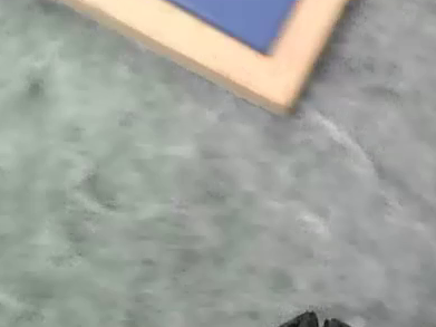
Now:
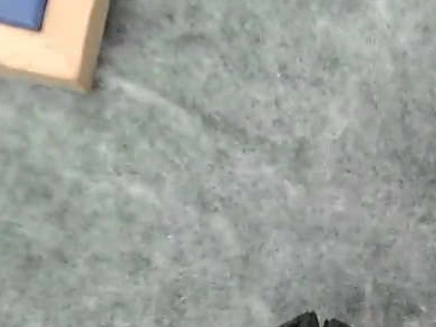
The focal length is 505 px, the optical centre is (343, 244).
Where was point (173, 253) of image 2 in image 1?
[315, 281]
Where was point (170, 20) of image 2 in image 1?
[369, 71]
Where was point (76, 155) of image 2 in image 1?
[257, 170]
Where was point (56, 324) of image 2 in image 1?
[197, 318]
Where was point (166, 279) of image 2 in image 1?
[303, 303]
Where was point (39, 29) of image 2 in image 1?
[265, 54]
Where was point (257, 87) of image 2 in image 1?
[427, 150]
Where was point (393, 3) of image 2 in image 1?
out of view
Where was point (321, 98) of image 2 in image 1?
out of view
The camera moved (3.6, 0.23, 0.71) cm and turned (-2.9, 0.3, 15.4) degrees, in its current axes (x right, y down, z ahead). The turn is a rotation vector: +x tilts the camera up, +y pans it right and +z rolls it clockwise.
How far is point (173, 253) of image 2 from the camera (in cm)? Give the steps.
Same point in image 1: (315, 281)
Lens distortion: small
Without the rotation = (315, 281) rotated by (2.9, -0.3, -15.4) degrees = (320, 262)
Shift in x = 320 - 173 = 147 px
Pixels from centre = 320 - 343 = -23 px
Depth = (focal length × move right - pixels from centre × move ahead) / shift = (505 × 3.6 - (-23) × 0.71) / 147 = (1818 - (-16.33)) / 147 = 1834.33 / 147 = 12.5 cm
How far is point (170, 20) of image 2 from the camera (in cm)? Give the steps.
Same point in image 1: (369, 71)
Lens distortion: small
Without the rotation = (369, 71) rotated by (2.9, -0.3, -15.4) degrees = (316, 42)
Shift in x = 316 - 170 = 146 px
Pixels from centre = 316 - 343 = -27 px
Depth = (focal length × move right - pixels from centre × move ahead) / shift = (505 × 3.6 - (-27) × 0.71) / 146 = (1818 - (-19.17)) / 146 = 1837.17 / 146 = 12.6 cm
